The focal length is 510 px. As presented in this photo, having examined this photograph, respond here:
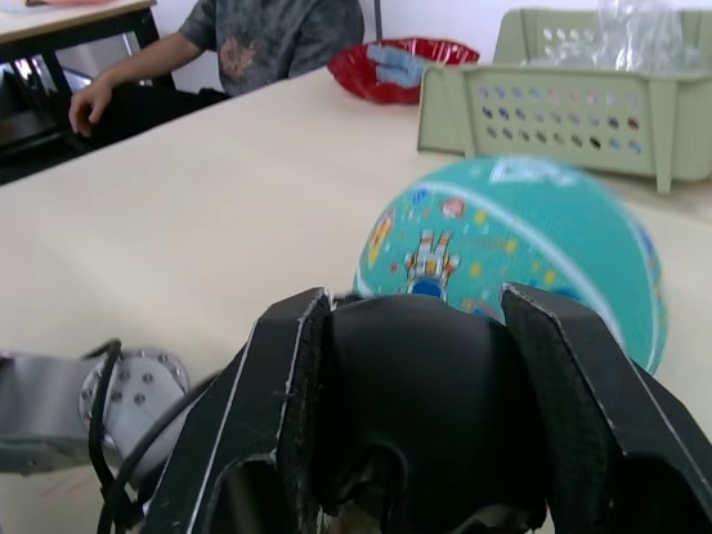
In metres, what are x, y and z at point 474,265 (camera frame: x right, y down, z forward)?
(0.054, -0.001, 0.232)

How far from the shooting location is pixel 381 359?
7.7cm

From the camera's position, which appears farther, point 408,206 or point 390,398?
point 408,206

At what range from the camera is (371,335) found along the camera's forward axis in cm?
8.1

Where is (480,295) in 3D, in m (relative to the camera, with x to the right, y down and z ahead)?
(0.056, 0.013, 0.227)

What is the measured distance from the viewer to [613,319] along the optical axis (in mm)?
222

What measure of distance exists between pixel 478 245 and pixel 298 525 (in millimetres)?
189

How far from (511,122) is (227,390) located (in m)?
0.54

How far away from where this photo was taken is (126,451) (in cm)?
26.2

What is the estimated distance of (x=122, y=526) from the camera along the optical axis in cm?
24.9

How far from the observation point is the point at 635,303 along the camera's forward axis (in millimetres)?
230

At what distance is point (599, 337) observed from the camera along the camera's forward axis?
0.07m

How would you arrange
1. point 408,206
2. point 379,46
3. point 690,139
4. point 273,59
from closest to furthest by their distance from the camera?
point 408,206 → point 690,139 → point 379,46 → point 273,59

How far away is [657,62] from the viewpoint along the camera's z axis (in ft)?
1.59

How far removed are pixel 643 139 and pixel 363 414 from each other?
1.687ft

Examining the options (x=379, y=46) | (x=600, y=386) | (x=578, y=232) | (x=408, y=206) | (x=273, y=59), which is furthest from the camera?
(x=273, y=59)

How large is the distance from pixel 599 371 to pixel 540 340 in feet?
0.04

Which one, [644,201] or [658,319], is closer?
[658,319]

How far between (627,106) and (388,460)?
51.1cm

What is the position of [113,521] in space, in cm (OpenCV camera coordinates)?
(-11.9, 12.5, 24.5)

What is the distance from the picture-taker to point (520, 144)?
21.54 inches

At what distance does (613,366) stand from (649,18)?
1.898 feet

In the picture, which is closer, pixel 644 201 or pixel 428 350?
pixel 428 350
